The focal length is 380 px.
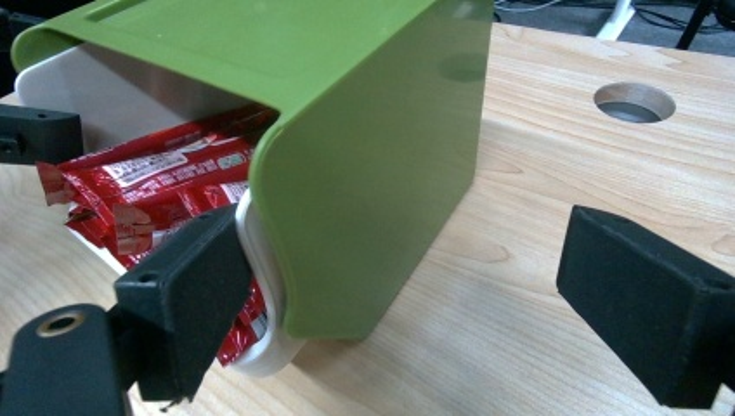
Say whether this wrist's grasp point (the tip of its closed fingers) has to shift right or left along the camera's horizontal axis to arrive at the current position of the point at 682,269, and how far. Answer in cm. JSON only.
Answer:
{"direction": "right", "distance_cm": 4.5}

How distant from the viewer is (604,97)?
0.949 ft

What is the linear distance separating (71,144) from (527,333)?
8.46 inches

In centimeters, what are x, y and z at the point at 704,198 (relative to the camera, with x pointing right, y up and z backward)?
(18.6, 0.5, -20.6)

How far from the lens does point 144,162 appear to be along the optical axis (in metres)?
0.165

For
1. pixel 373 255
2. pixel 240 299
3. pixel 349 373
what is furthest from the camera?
pixel 349 373

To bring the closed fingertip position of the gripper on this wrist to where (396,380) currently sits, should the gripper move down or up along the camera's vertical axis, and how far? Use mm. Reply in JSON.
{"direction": "down", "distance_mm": 70}

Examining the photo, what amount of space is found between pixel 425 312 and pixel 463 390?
1.52 inches

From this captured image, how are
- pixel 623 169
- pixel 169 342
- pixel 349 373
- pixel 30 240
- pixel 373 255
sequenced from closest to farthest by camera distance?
pixel 169 342, pixel 373 255, pixel 349 373, pixel 623 169, pixel 30 240

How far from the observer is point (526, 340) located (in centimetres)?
17.0

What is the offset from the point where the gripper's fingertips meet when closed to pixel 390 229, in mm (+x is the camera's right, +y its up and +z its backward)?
(1, -2, -41)

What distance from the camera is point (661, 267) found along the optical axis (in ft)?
0.217

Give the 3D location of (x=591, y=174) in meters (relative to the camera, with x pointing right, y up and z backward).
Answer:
(0.137, 0.020, -0.229)

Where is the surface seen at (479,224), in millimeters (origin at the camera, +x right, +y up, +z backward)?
(64, -10, -215)

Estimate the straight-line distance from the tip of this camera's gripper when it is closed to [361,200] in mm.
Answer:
18

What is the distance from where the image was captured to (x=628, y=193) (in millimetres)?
215

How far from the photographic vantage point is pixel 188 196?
0.155m

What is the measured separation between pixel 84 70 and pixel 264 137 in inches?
5.17

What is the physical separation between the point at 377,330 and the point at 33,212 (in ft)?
0.895

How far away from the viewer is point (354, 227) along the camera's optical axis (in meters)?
0.127

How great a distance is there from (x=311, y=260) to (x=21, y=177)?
33.1 cm

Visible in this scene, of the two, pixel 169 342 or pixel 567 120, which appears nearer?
pixel 169 342

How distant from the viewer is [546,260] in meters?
0.195

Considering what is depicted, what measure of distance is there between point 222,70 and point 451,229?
15.2cm

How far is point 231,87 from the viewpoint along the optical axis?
9.5 centimetres

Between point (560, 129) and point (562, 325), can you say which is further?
point (560, 129)

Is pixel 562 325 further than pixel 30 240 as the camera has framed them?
No
